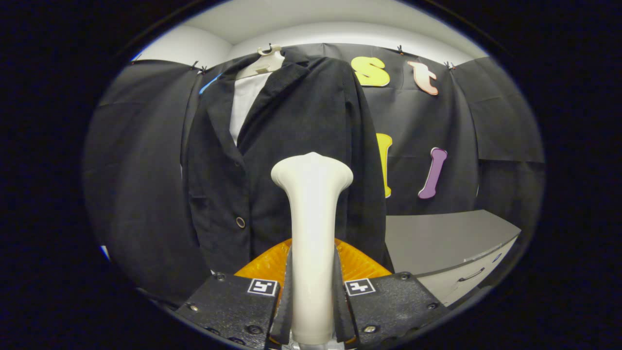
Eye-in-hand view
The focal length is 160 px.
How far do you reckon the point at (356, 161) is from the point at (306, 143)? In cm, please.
From the point at (356, 161) to the point at (306, 143) it is 10.4 centimetres.

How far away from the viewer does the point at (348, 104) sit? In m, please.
The point at (348, 104) appears at a camera distance of 0.262 metres.

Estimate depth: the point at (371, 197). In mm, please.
The z-distance from the camera to the point at (371, 197) is 275 millimetres.

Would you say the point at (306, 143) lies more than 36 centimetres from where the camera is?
No.

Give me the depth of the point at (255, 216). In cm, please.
The range from the camera to the point at (255, 216) is 23.9 centimetres.

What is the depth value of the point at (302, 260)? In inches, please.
From the lens, the point at (302, 260) is about 4.0 inches away.

